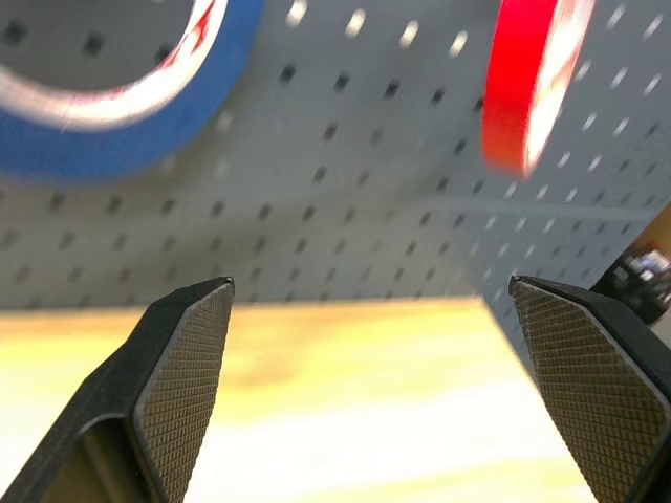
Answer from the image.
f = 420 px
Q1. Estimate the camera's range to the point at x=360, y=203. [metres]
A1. 0.230 m

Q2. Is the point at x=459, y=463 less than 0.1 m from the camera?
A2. No

